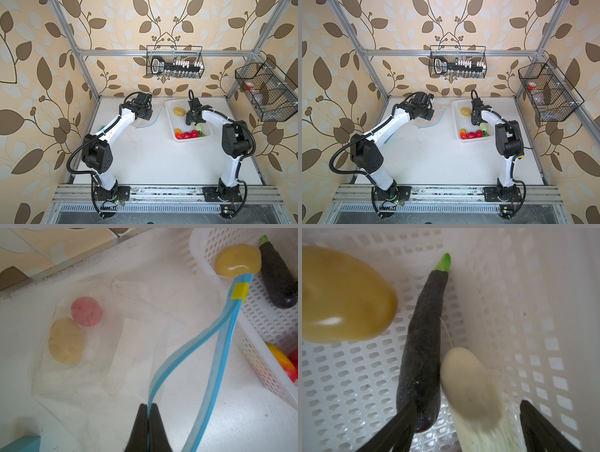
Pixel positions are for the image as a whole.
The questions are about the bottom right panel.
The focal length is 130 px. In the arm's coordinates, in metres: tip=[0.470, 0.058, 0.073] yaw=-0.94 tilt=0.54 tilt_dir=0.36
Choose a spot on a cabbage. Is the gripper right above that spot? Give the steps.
Cabbage: at (468, 387)
Going straight down, the gripper lands at: (466, 404)
Error right in the picture: about 0.002 m
Error up in the picture: about 0.013 m
Picture right, in the arm's axes = (cos(yaw), sin(yaw)) = (cos(-0.94), sin(-0.94)) = (0.590, -0.808)
Picture up, in the arm's axes = (-sin(yaw), cos(yaw)) = (0.808, 0.590)
Move = error right * picture right + error up * picture up = 0.002 * (0.590, -0.808) + 0.013 * (0.808, 0.590) = (0.012, 0.006) m
New position = tip + move = (0.470, 0.058) + (0.012, 0.006) = (0.482, 0.064) m
Distance to move = sqrt(0.012^2 + 0.006^2) = 0.013 m
Lined up (within 0.02 m)? 0.013 < 0.02, so yes
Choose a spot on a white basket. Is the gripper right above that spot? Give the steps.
White basket: at (537, 325)
Going straight down, the gripper lands at: (466, 404)
Error right in the picture: about 0.045 m
Error up in the picture: about 0.057 m
Picture right, in the arm's axes = (cos(yaw), sin(yaw)) = (cos(-0.94), sin(-0.94)) = (0.590, -0.808)
Picture up, in the arm's axes = (-sin(yaw), cos(yaw)) = (0.808, 0.590)
Move = error right * picture right + error up * picture up = 0.045 * (0.590, -0.808) + 0.057 * (0.808, 0.590) = (0.073, -0.003) m
New position = tip + move = (0.470, 0.058) + (0.073, -0.003) = (0.543, 0.055) m
Distance to move = sqrt(0.073^2 + (-0.003)^2) = 0.073 m
Lined up (within 0.02 m)? 0.073 >= 0.02, so no
